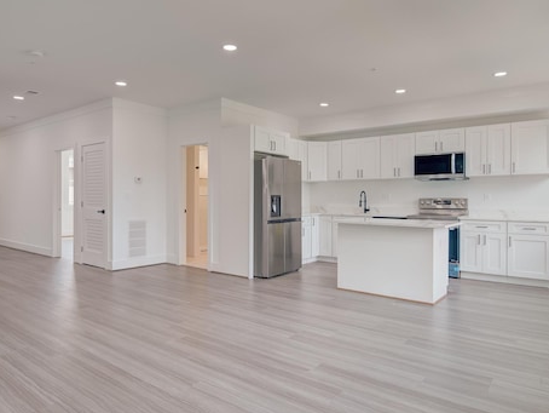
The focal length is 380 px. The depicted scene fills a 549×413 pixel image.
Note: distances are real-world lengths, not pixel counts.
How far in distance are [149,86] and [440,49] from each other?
391cm

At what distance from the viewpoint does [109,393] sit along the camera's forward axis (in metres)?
2.41

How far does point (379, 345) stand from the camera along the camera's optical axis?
3.08 meters

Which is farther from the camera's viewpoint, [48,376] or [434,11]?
[434,11]

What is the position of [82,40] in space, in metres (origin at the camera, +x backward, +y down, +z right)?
(-3.94, -1.69, -1.95)

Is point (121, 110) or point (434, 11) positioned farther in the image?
point (121, 110)

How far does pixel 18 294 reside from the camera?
4.84 m

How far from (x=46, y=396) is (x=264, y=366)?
137 cm

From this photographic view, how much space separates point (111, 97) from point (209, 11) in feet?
11.7

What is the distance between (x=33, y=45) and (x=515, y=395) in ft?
17.2

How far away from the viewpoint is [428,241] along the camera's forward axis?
4.22 meters

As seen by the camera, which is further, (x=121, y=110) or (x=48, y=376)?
(x=121, y=110)

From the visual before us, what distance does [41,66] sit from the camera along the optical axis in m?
4.73

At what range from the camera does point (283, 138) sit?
21.1 ft

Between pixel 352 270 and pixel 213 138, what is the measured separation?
3.12 m

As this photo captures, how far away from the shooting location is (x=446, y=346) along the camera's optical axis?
304 cm

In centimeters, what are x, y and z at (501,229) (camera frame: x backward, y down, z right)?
(-529, 32, 322)

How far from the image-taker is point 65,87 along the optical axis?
18.7ft

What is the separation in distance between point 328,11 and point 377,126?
12.3 feet

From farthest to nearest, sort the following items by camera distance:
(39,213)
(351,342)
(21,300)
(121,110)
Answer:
(39,213), (121,110), (21,300), (351,342)

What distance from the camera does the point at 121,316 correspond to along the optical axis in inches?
154

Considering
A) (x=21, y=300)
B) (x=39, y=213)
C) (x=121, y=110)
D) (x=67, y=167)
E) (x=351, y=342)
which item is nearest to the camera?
(x=351, y=342)

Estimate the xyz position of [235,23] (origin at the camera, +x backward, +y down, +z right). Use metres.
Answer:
(-3.49, -1.67, -0.35)
